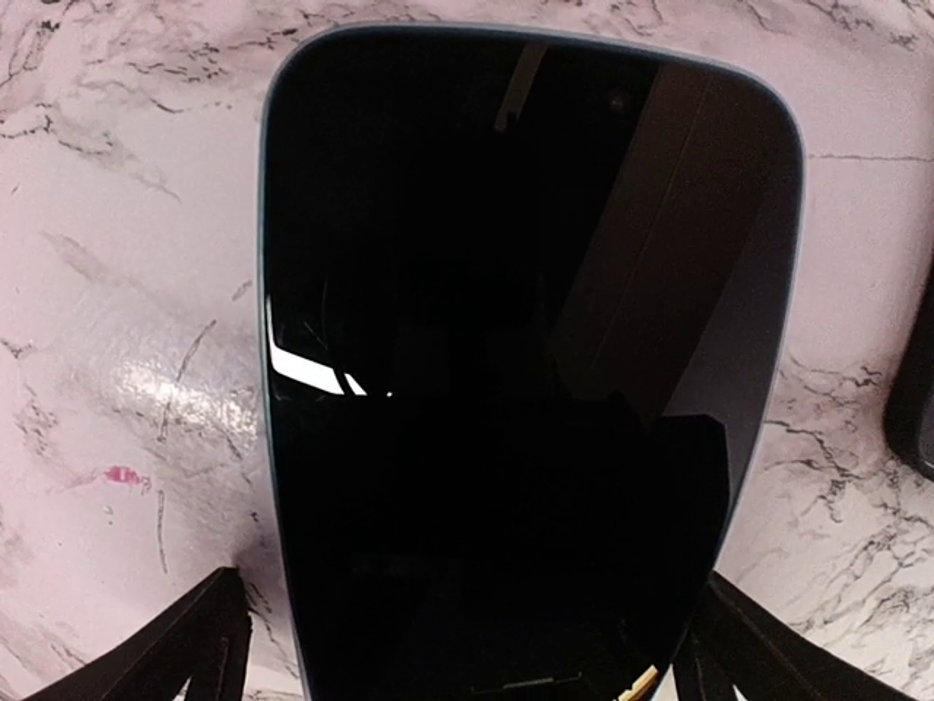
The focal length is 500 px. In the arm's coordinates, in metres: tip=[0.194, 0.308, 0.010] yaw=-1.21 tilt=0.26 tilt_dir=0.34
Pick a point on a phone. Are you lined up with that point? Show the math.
Phone: at (527, 365)
Going straight down, the gripper lands at: (460, 601)
Offset right in the image: about 0.011 m
Offset up in the image: about 0.050 m
Image right, in the arm's axes = (cos(yaw), sin(yaw)) = (cos(-1.21), sin(-1.21)) = (0.353, -0.936)
Image up, in the arm's axes = (-sin(yaw), cos(yaw)) = (0.936, 0.353)
Move = offset right * image right + offset up * image up = 0.011 * (0.353, -0.936) + 0.050 * (0.936, 0.353) = (0.051, 0.007) m
Target = tip + move = (0.194, 0.308) + (0.051, 0.007) = (0.245, 0.315) m
Distance to move = sqrt(0.051^2 + 0.007^2) = 0.051 m
Lined up (within 0.02 m)? 0.051 >= 0.02, so no
